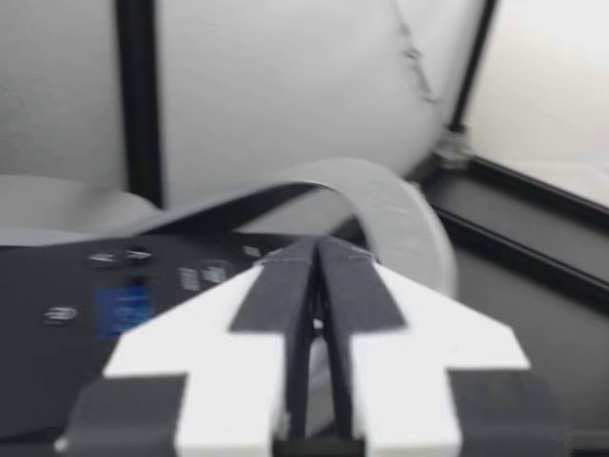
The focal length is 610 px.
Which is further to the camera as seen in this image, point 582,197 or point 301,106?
point 582,197

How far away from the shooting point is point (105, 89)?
1.202 feet

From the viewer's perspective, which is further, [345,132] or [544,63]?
[544,63]

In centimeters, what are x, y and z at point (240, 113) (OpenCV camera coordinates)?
(-6.5, -8.7, 47.3)

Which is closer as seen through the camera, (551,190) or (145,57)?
(145,57)

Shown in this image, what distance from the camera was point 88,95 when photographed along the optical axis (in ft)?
1.180

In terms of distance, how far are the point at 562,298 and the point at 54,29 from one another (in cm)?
56.1

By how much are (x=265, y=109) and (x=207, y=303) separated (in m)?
0.429

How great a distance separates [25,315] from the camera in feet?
0.614

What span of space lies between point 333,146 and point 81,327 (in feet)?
1.461

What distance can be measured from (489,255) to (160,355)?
0.676m

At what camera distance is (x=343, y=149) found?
2.069ft

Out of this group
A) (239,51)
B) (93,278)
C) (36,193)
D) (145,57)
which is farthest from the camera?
(239,51)

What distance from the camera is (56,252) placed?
21.3 centimetres

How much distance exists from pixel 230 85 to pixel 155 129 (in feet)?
0.269

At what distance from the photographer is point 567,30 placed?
0.751m

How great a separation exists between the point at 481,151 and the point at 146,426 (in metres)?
0.846

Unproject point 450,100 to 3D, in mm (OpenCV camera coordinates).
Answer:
(165, -162, 788)

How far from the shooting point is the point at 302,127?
55.0cm

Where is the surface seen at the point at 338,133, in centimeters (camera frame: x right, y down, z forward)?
(1.5, -9.1, 60.5)

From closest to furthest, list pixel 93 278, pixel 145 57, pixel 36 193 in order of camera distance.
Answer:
pixel 93 278, pixel 36 193, pixel 145 57

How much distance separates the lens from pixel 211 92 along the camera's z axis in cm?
43.6

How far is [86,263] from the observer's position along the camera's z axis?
21.0 cm
